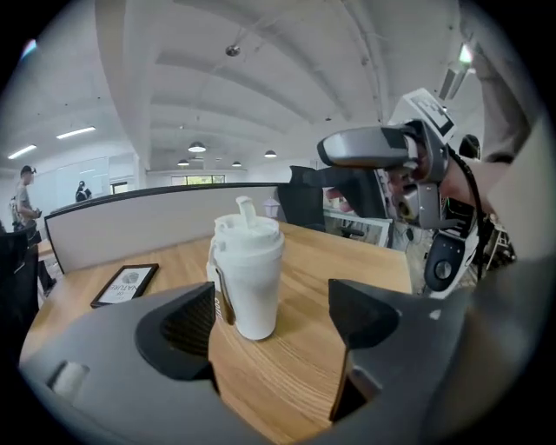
Input: Locate the white lid and estimate the distance from the camera (meters).
Output: column 247, row 234, 0.130 m
Input: Please tell me the depth of point column 305, row 239 as seen from the camera. Measure in meters.
Output: 0.589 m
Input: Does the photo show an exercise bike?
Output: no
